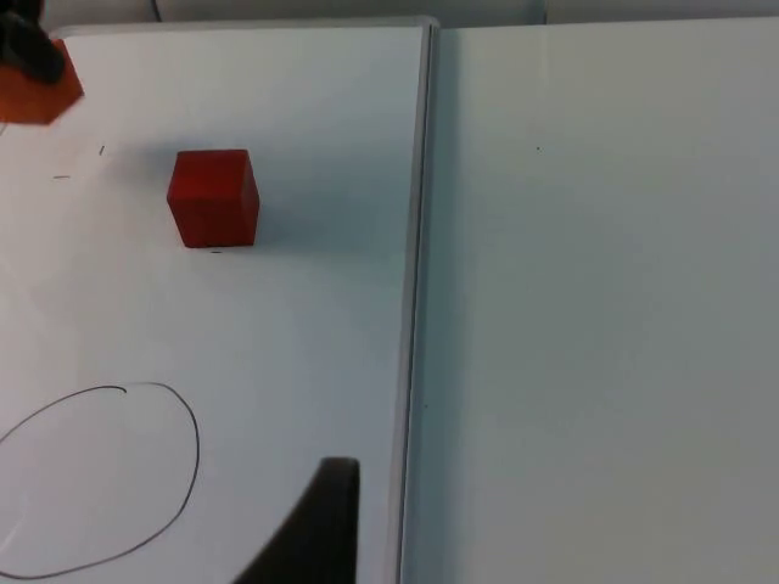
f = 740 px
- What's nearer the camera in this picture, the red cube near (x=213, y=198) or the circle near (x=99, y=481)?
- the circle
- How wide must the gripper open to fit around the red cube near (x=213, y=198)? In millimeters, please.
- about 68 millimeters
